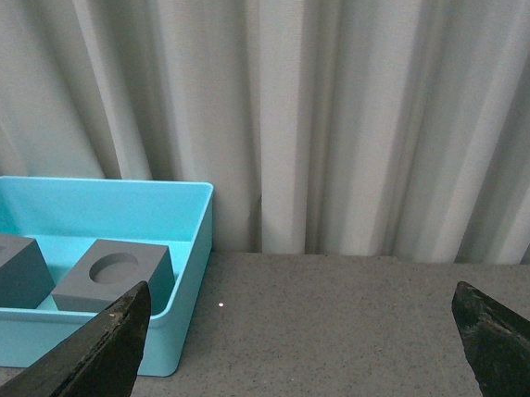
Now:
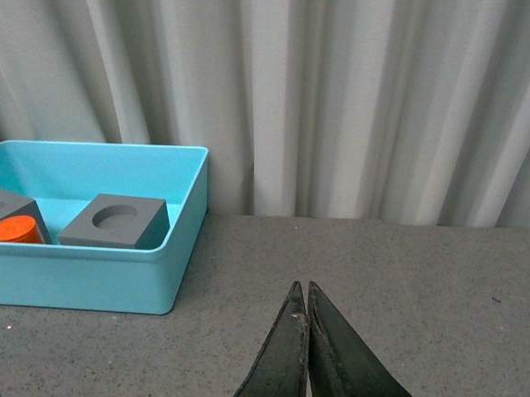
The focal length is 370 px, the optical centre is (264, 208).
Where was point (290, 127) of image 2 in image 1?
[301, 163]
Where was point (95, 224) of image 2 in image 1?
[93, 277]
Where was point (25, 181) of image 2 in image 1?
[19, 218]
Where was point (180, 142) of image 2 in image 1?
[183, 174]
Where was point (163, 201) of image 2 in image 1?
[166, 248]
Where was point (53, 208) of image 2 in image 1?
[52, 245]
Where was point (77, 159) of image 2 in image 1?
[74, 195]
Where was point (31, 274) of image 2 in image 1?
[22, 338]
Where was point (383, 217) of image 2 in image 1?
[397, 251]
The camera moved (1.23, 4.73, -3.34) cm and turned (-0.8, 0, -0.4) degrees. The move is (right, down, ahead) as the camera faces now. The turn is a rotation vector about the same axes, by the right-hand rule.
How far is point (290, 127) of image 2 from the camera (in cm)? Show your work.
Same point in image 1: (301, 163)
Lens distortion: small
Without the rotation = (301, 163) rotated by (0.8, 0, 0.4) degrees = (301, 158)
Disparity in y = 158 - 127 = 31 px
Pixels from centre = 158 - 208 = -50 px
Depth = (focal length · move down - pixels from centre · move ahead) / disparity = (370 · 4.73 - (-50) · (-3.34)) / 31 = (1750.1 - 167) / 31 = 1583.1 / 31 = 51.1 cm
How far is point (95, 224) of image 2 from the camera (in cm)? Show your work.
Same point in image 1: (93, 277)
Lens distortion: small
Without the rotation = (93, 277) rotated by (0.8, 0, 0.4) degrees = (93, 270)
Disparity in y = 270 - 224 = 46 px
Pixels from centre = 270 - 208 = 62 px
Depth = (focal length · move down - pixels from centre · move ahead) / disparity = (370 · 4.73 - 62 · (-3.34)) / 46 = (1750.1 - (-207.08)) / 46 = 1957.18 / 46 = 42.5 cm
